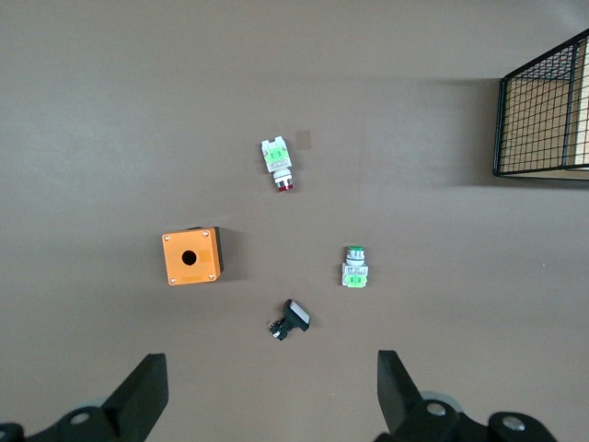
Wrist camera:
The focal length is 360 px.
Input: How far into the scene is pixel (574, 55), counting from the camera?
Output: Around 43.0 centimeters.
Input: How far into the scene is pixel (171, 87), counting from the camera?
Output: Around 56.0 centimeters.
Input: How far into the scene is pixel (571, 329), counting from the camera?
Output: Around 60.9 centimeters.
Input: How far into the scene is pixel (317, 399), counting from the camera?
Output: Around 61.2 centimeters.
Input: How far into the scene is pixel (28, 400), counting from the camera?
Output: Around 60.2 centimeters.
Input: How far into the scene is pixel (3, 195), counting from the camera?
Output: Around 56.9 centimeters.
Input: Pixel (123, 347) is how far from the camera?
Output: Around 59.7 centimeters.
